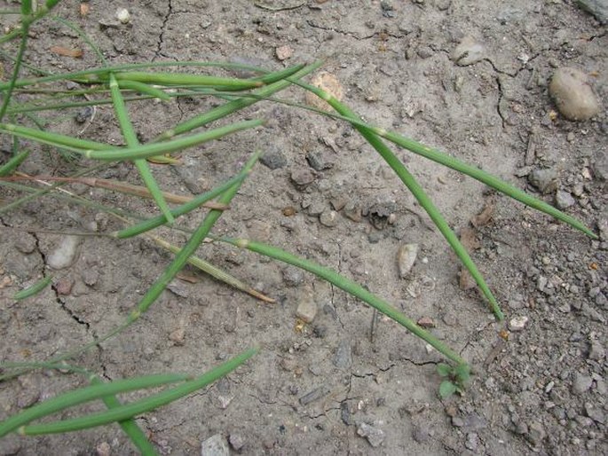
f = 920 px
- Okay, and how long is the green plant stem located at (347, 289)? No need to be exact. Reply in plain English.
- Probably 0.09 m.
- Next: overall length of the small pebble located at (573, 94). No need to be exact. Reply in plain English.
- Best guess, 0.02 m.
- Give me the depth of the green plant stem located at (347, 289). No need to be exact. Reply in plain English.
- I'd estimate 0.30 m.
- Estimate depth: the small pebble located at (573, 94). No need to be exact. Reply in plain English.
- Approximately 0.37 m.
